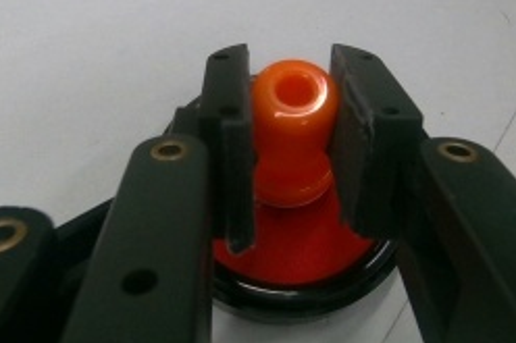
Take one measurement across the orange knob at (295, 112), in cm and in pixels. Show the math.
True size: about 3.2 cm
Edge pixels: (295, 61), (295, 204)
Apparent size = 204 - 61 = 143 px
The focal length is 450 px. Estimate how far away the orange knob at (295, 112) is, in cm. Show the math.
Depth = focal length * true size / apparent size = 450 * 3.2 / 143 = 10.1 cm
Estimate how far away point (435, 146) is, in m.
0.075
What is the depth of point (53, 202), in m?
0.121
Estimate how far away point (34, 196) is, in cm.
12.2
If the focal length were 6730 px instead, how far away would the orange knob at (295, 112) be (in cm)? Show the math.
Depth = focal length * true size / apparent size = 6730 * 3.2 / 143 = 150.6 cm
